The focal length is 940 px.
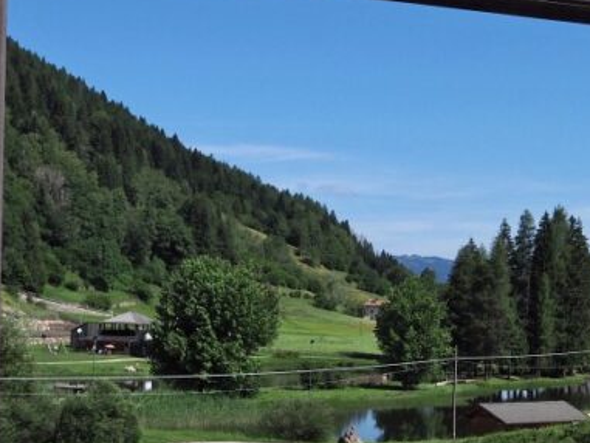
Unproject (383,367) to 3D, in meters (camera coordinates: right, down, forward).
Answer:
(0.32, 0.54, 3.41)

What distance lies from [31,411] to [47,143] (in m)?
1.06

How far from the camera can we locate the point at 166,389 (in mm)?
3616

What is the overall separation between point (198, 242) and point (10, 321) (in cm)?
62

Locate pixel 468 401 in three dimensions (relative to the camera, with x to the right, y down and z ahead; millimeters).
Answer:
(630, 660, 3349)

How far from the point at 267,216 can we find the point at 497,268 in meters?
0.78

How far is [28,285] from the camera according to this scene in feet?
9.63

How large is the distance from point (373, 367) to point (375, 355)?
0.06m

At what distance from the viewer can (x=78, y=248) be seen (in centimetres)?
313

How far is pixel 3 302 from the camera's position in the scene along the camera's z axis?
2703mm

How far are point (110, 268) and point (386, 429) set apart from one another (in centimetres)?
119

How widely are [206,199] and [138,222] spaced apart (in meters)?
0.28

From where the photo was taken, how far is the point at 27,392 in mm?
3480

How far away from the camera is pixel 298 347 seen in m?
3.53

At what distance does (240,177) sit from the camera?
9.81ft

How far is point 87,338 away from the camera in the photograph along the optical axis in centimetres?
337

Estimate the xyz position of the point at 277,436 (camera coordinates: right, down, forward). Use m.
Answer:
(-0.07, 0.89, 3.92)

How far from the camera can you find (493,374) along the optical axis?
3314mm
